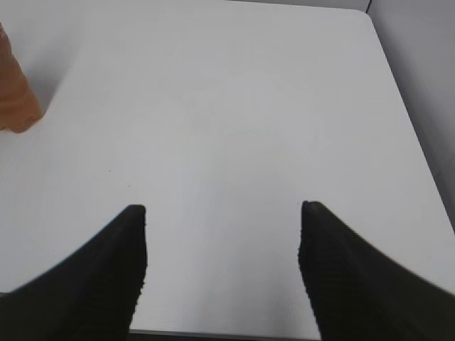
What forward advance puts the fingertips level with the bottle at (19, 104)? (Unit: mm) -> 306 millimetres
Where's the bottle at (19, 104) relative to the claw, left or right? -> Left
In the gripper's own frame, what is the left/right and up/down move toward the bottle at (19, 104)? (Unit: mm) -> 235 millimetres to the left and 40 millimetres down
